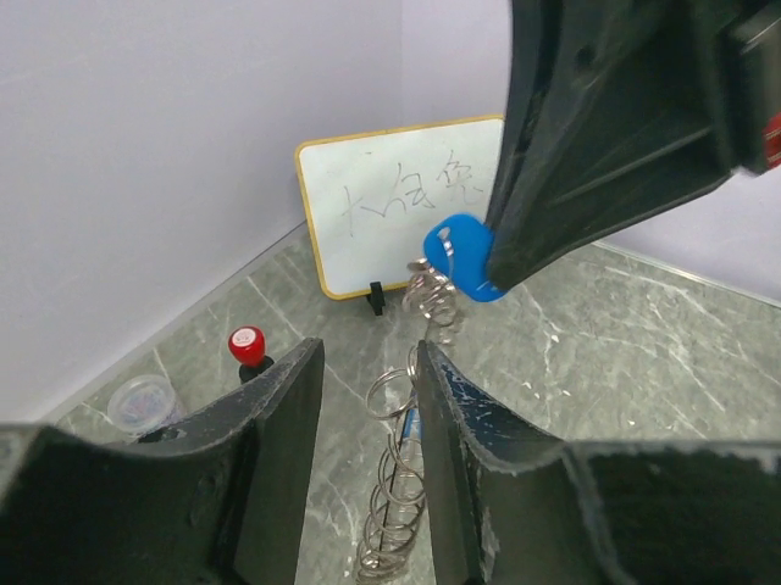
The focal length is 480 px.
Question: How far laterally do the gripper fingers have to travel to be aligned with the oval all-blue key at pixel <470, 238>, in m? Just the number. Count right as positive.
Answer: 0.026

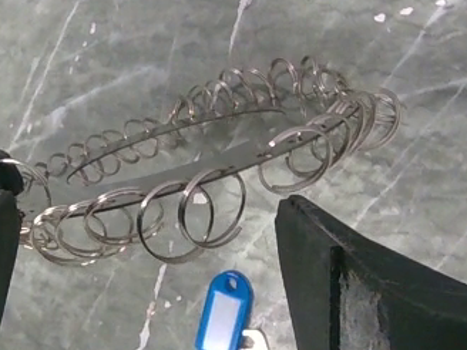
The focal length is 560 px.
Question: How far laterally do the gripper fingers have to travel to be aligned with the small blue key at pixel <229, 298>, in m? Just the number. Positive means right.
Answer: 0.032

